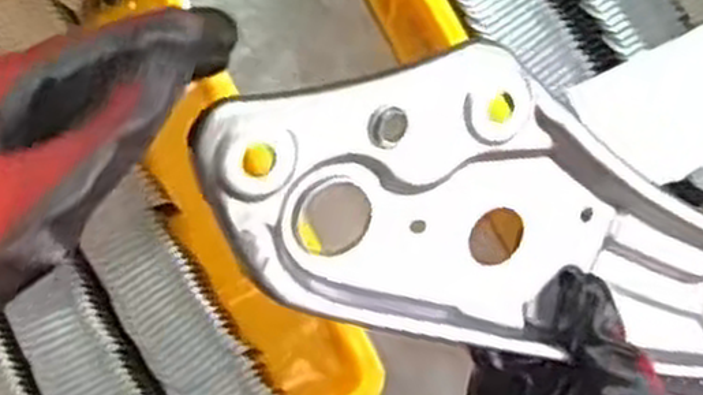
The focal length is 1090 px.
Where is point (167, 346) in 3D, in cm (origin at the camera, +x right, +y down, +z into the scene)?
(-13.8, 11.1, 83.2)

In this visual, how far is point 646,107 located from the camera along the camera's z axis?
0.792m

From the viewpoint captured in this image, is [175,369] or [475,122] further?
[175,369]

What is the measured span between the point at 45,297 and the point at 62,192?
0.546m

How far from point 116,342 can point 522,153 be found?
0.492 meters

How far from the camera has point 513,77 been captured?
1.361ft

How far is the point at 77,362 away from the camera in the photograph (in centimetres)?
83.6

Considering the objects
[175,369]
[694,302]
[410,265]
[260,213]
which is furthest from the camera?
[175,369]

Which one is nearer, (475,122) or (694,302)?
(475,122)

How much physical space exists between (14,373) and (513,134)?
54.0 cm

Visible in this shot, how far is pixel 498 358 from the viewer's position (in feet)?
1.534

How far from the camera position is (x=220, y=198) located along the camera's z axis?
0.379 metres

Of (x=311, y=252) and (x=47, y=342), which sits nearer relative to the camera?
(x=311, y=252)

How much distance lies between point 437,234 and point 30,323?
0.489 metres

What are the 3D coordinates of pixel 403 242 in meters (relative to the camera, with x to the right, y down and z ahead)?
(0.020, 0.017, 0.428)

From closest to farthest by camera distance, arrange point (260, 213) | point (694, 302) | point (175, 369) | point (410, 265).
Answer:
point (260, 213)
point (410, 265)
point (694, 302)
point (175, 369)

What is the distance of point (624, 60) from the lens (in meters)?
0.798

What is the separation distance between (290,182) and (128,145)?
76 millimetres

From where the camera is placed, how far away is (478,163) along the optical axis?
1.417 ft

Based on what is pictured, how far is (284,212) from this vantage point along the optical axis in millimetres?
392

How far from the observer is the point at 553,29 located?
31.96 inches

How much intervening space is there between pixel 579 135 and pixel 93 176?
200mm

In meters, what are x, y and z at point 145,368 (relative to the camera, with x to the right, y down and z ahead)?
(-0.155, 0.127, 0.835)
